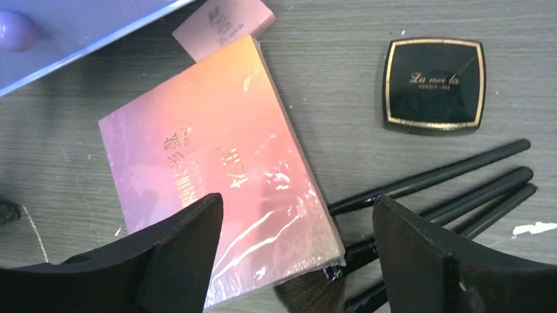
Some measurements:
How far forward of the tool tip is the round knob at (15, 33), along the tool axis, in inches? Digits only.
2.5
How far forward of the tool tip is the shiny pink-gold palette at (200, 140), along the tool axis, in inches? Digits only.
3.2
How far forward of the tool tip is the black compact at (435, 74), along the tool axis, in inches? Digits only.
4.0
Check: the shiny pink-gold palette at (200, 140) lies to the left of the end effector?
Yes.
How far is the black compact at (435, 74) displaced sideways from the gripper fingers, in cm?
9.4 to the right
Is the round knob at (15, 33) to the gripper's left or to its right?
left
